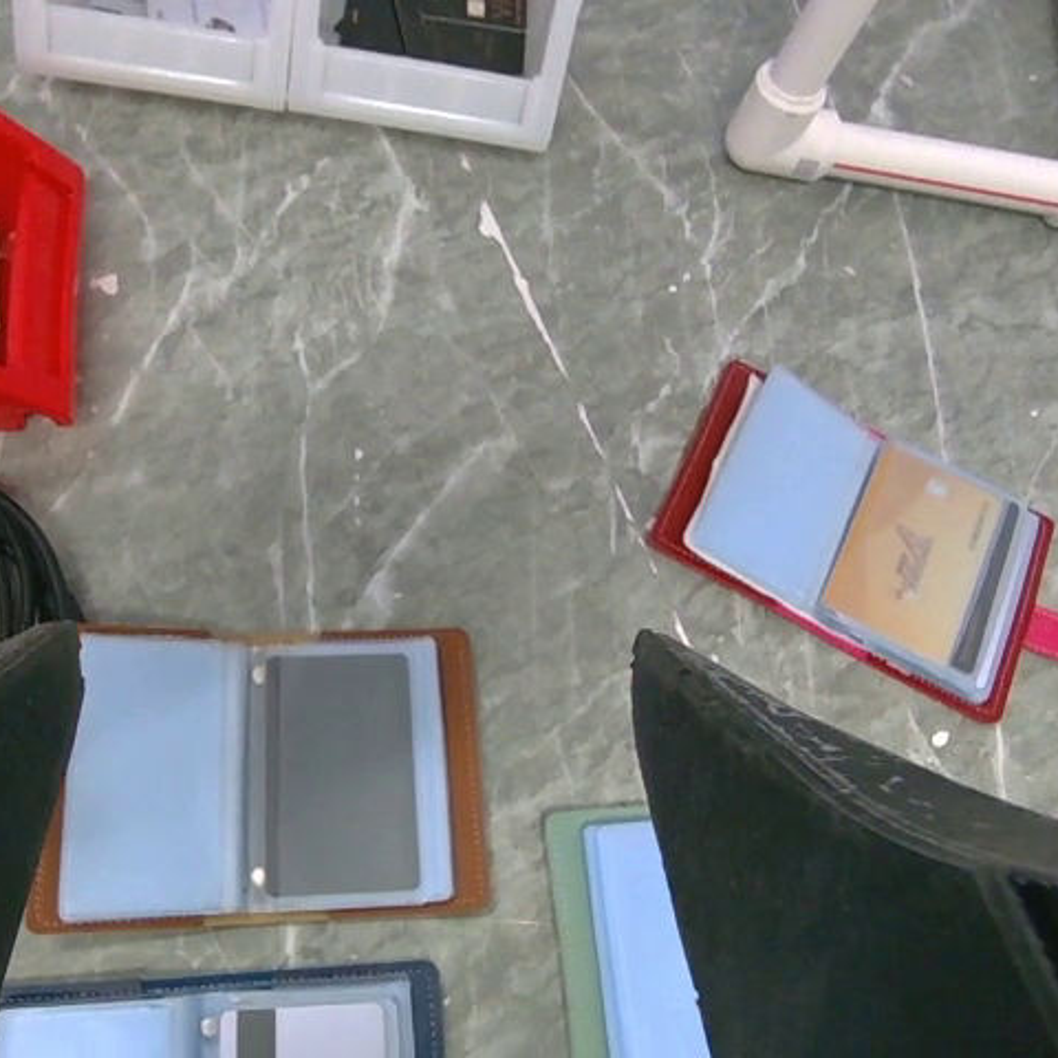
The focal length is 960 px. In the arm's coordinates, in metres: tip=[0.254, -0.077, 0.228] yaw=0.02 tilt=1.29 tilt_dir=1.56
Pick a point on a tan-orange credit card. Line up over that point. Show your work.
Tan-orange credit card: at (922, 527)
Where the gripper would land: (315, 807)
Gap right in the picture: about 0.250 m
Gap up in the picture: about 0.118 m
Picture right, in the arm's axes = (cos(yaw), sin(yaw)) = (cos(0.02), sin(0.02)) = (1.000, 0.020)
Picture up, in the arm's axes = (-sin(yaw), cos(yaw)) = (-0.020, 1.000)
Move = gap right * picture right + gap up * picture up = 0.250 * (1.000, 0.020) + 0.118 * (-0.020, 1.000) = (0.248, 0.123) m
Goal = tip + move = (0.254, -0.077) + (0.248, 0.123) = (0.502, 0.046) m
Distance to move = sqrt(0.248^2 + 0.123^2) = 0.277 m
Lined up before moving (within 0.02 m)? 0.277 >= 0.02, so no
